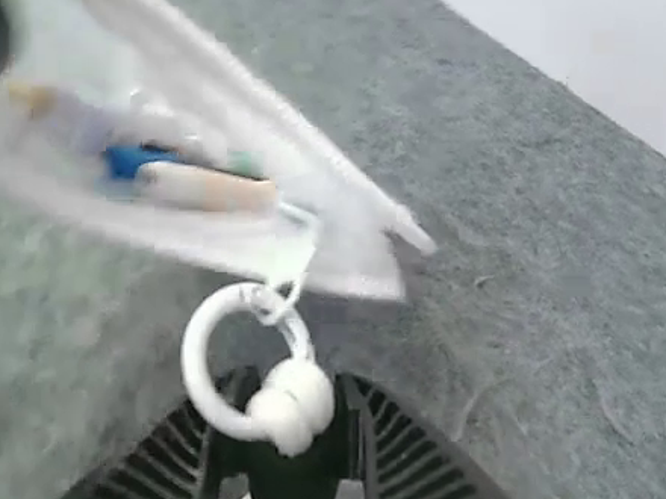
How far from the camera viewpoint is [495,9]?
39.9 cm

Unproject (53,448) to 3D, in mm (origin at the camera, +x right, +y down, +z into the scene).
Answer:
(-96, 68, 235)

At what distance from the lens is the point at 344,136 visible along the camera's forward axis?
13.52 inches

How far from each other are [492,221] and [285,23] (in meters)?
0.162

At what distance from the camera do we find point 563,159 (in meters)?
0.367

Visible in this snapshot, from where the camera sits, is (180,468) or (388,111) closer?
(180,468)

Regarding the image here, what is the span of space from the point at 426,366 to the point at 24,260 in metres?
0.167

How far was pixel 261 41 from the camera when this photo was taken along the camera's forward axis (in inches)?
14.62

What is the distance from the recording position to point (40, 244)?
27.7 cm

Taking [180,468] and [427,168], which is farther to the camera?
[427,168]

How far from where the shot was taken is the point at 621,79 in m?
0.369

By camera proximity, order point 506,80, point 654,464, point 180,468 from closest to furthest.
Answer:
point 180,468 → point 654,464 → point 506,80

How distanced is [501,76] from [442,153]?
0.251 feet

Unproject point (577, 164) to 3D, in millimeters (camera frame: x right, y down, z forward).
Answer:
(129, -45, 367)

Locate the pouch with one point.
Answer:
(144,142)

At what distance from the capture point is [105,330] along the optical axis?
0.263 m

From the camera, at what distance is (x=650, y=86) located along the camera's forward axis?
1.185ft

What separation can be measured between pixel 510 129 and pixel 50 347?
0.834 ft
